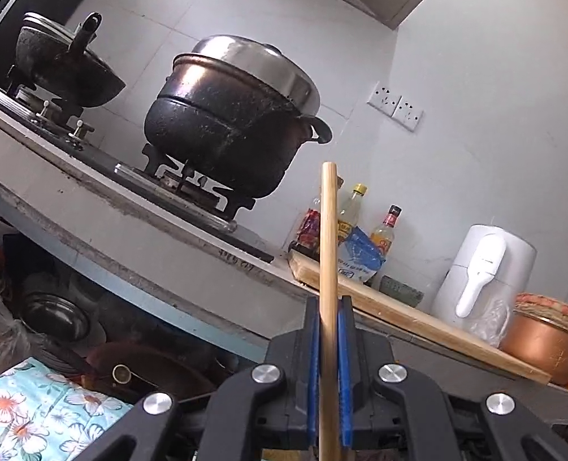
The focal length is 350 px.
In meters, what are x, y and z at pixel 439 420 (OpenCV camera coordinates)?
(0.031, 0.040, 0.058)

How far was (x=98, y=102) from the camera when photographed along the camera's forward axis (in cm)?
65.1

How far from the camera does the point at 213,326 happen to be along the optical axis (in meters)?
0.358

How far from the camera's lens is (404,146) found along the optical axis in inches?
38.37

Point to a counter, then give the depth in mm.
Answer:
(112, 218), 335 mm

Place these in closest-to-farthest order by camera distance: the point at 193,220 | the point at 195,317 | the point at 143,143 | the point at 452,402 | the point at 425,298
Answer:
the point at 452,402 < the point at 195,317 < the point at 193,220 < the point at 143,143 < the point at 425,298

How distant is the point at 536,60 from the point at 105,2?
165.6 cm

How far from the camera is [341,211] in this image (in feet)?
2.960

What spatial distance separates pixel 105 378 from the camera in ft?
1.544

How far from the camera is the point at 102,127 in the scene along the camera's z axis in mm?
864

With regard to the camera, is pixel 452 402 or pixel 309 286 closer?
pixel 452 402

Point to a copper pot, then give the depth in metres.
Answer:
(550, 337), 0.494 metres

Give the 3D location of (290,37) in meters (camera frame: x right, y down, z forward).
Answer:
(0.006, -0.576, 0.923)

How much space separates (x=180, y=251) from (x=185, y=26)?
2.777ft

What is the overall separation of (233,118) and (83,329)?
1.695 ft

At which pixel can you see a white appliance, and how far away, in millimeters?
(487,272), 725 millimeters

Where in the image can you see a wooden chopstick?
(328,230)

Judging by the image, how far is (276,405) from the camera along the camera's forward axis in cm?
7.2

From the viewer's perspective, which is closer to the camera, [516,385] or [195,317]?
[195,317]

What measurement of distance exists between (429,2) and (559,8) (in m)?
0.921

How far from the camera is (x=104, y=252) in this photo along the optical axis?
1.098 feet

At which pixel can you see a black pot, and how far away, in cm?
[236,117], 48.4 cm
